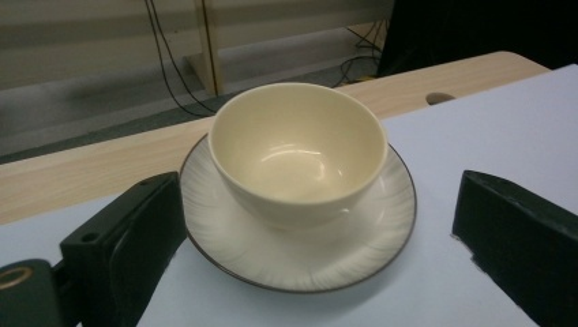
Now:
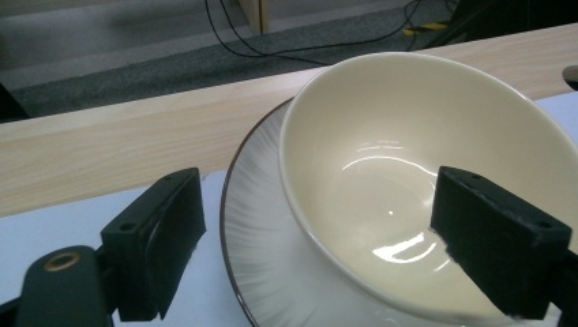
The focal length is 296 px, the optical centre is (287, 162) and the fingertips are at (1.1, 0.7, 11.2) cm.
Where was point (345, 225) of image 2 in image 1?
[269, 192]
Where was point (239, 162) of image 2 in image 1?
[189, 163]
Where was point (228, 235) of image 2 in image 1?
[185, 206]
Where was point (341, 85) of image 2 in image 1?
[247, 108]
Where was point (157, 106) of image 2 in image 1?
[126, 143]
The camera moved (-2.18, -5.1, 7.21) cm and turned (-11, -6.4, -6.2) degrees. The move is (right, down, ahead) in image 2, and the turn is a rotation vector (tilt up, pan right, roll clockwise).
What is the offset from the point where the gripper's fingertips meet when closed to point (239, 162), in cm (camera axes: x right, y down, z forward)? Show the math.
In image 1: (189, 163)
Lens distortion: small
Corrected for the turn = (189, 163) rotated by (11, 6.4, 6.2) degrees = (226, 98)
Shift in y = 98 − 162 = -64 px
Pixels from centre = 98 − 162 = -64 px
Depth = (focal length × move down − pixels from centre × move ahead) / shift = (296 × (-5.1) − (-64) × 7.21) / (-64) = (-1509.6 − (-461.44)) / (-64) = -1048.16 / (-64) = 16.4 cm
Right of the camera = (x − centre x) × depth / focal length = (239 − 287) × 16.4 / 296 = -2.7 cm
Down from the camera = (y − centre y) × depth / focal length = (162 − 162) × 16.4 / 296 = 0.0 cm
Offset = (right, down, depth) − fingertips = (-2.7, 0.0, 16.4) − (1.1, 0.7, 11.2) = (-3.8, -0.7, 5.2) cm
Is that point where the fingertips would close? no
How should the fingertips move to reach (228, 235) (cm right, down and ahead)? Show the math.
In image 1: (185, 206)
Lens distortion: small
Corrected for the turn = (185, 206) rotated by (11, 6.4, 6.2) degrees = (220, 139)
Shift in y = 139 − 235 = -96 px
Pixels from centre = 139 − 162 = -23 px
Depth = (focal length × move down − pixels from centre × move ahead) / shift = (296 × (-5.1) − (-23) × 7.21) / (-96) = (-1509.6 − (-165.83)) / (-96) = -1343.77 / (-96) = 14.0 cm
Right of the camera = (x − centre x) × depth / focal length = (228 − 287) × 14.0 / 296 = -2.8 cm
Down from the camera = (y − centre y) × depth / focal length = (235 − 162) × 14.0 / 296 = 3.5 cm
Offset = (right, down, depth) − fingertips = (-2.8, 3.5, 14.0) − (1.1, 0.7, 11.2) = (-3.9, 2.8, 2.8) cm
Is that point where the fingertips would close? no
